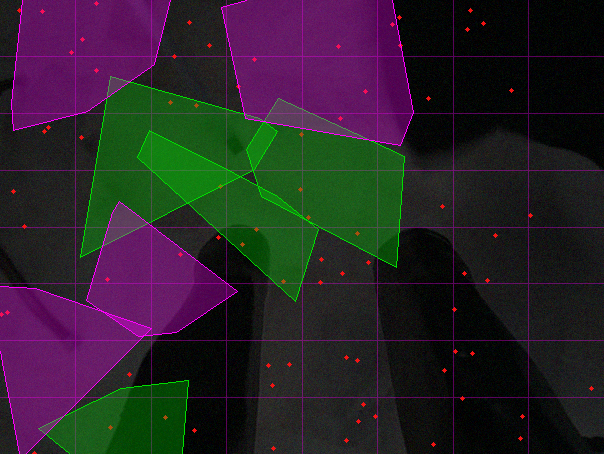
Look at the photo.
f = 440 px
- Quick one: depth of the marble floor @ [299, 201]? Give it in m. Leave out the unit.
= 0.751
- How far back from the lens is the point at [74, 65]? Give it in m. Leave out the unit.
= 0.931
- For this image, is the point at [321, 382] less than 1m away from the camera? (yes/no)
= yes
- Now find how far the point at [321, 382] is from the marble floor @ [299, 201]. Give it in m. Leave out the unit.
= 0.295
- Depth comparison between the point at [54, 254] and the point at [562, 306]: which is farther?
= point at [54, 254]
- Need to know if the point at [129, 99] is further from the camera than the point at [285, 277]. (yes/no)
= yes
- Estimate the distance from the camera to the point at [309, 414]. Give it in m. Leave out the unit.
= 0.645
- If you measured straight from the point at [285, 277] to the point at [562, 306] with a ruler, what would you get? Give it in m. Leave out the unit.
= 0.406
